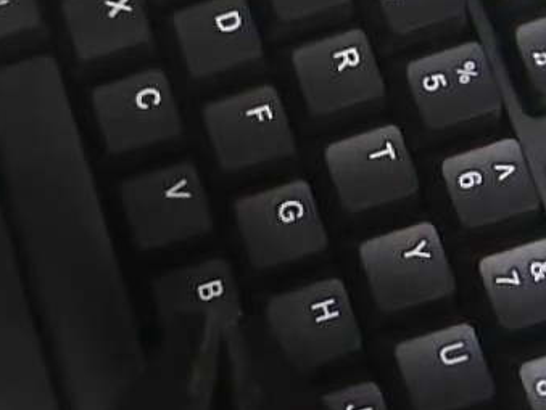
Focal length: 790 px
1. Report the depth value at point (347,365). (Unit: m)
0.143 m
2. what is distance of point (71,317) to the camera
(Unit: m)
0.144 m
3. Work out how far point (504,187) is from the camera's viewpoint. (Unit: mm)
147 mm
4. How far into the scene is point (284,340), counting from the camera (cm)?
14.3 cm
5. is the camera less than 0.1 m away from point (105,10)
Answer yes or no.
no
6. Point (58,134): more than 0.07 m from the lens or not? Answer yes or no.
yes
